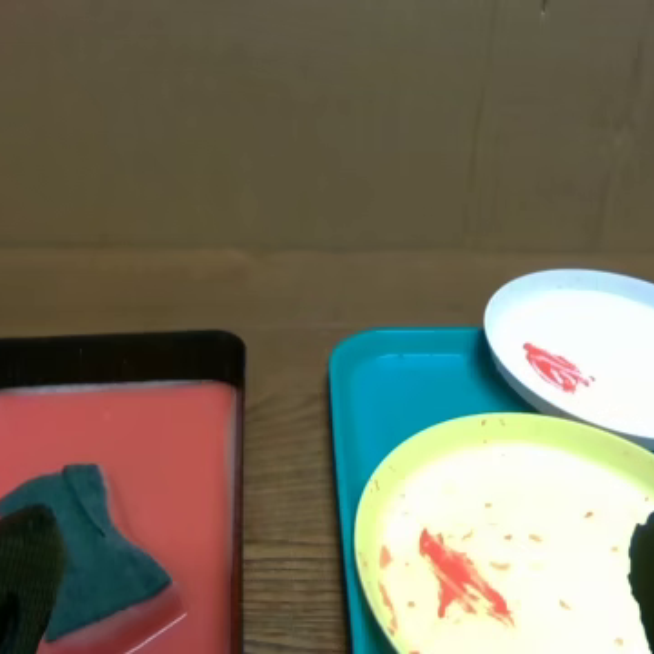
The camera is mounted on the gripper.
The side offset from the fingertips to the pale plate near column 620, row 355 works out to 0.199 metres to the right.
Counting only the direction the gripper points, the pale plate near column 620, row 355 is ahead of the jaw tips by 0.311 metres.
